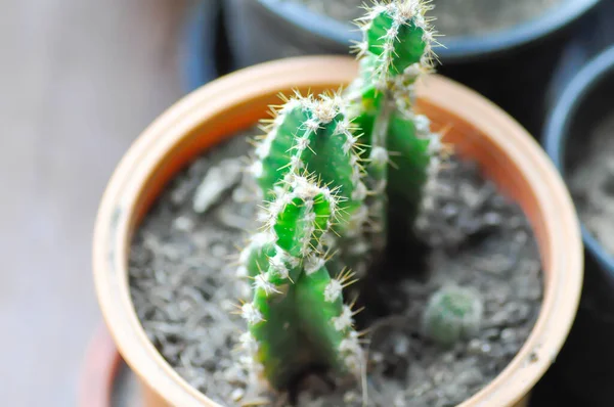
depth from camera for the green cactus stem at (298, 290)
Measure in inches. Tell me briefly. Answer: Somewhere near 11.0 inches.
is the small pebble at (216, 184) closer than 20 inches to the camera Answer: Yes
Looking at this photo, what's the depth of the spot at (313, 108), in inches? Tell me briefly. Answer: About 10.4 inches.
